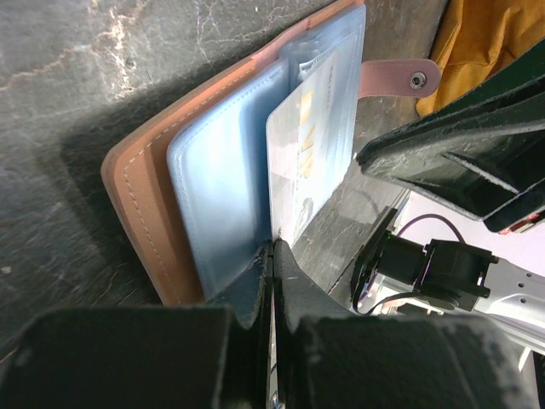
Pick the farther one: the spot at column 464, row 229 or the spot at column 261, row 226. the spot at column 464, row 229
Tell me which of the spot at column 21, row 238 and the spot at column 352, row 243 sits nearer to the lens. the spot at column 21, row 238
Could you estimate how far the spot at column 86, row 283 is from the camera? 8.3 centimeters
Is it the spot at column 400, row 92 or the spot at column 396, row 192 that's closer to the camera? the spot at column 400, row 92
